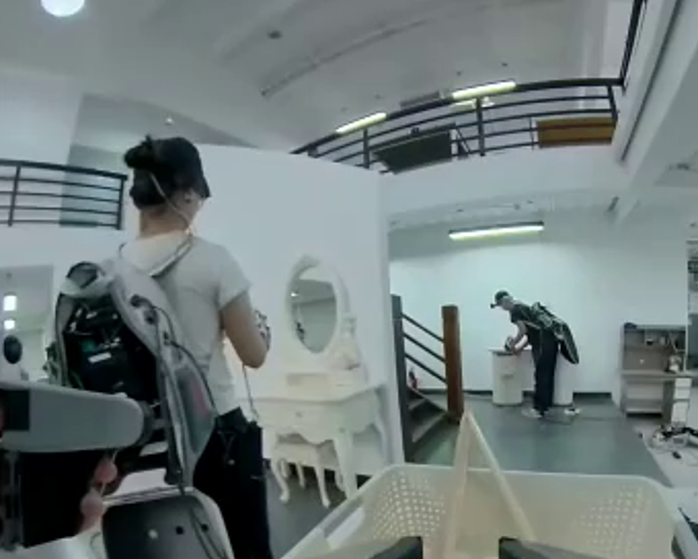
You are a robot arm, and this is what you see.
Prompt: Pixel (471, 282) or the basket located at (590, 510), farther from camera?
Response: pixel (471, 282)

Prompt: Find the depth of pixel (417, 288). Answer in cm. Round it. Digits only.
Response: 461

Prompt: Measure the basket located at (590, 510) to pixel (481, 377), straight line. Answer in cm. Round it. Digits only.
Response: 421

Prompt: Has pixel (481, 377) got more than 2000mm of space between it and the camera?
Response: Yes

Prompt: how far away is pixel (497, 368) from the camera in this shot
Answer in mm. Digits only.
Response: 3406

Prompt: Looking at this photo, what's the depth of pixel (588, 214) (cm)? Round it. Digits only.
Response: 344

